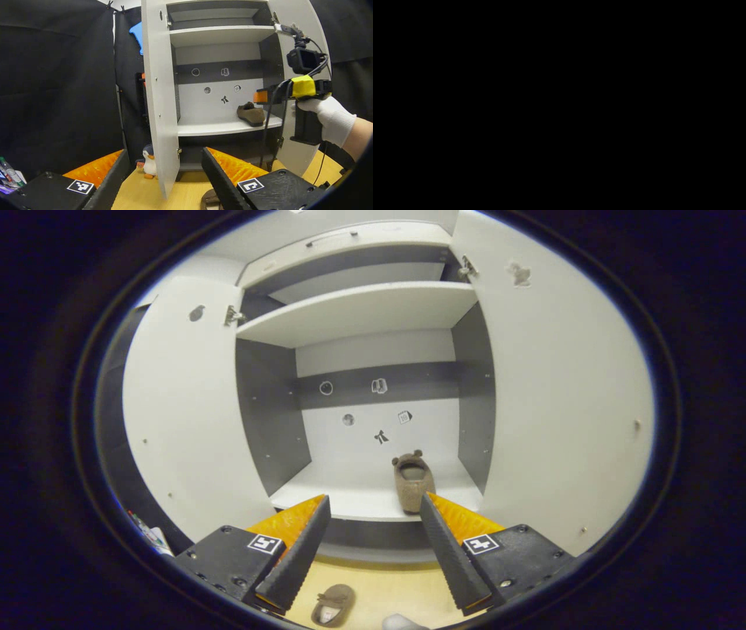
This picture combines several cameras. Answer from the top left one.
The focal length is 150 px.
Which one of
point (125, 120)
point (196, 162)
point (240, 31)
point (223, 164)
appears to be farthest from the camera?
point (125, 120)

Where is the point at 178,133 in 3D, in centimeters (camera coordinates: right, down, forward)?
(-2.5, 11.3, 50.5)

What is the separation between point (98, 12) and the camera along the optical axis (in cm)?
72.9

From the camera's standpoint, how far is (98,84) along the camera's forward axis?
85.8 centimetres

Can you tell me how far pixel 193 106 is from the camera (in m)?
0.757

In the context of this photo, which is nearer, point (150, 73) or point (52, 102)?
point (150, 73)

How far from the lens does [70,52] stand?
61.8 cm

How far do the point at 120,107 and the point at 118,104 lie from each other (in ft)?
0.105

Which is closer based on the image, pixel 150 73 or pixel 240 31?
pixel 150 73

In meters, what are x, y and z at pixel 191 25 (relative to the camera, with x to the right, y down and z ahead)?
(0.036, -0.444, 0.642)

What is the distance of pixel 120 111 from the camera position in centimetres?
108.2

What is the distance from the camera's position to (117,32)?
933mm

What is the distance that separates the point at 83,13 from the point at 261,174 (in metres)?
1.144

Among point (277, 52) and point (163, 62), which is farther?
point (277, 52)

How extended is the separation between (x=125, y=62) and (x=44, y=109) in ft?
2.263

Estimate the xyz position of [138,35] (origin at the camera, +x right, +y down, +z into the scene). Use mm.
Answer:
(-347, -585, 947)

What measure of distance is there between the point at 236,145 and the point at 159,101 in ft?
1.954

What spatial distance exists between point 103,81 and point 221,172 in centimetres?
101.8

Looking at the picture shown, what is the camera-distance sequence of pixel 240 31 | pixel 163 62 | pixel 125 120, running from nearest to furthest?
pixel 163 62 < pixel 240 31 < pixel 125 120

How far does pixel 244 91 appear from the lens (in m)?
0.729

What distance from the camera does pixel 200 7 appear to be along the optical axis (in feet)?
1.592

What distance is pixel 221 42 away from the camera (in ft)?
2.082

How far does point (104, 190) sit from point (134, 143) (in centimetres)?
116.7
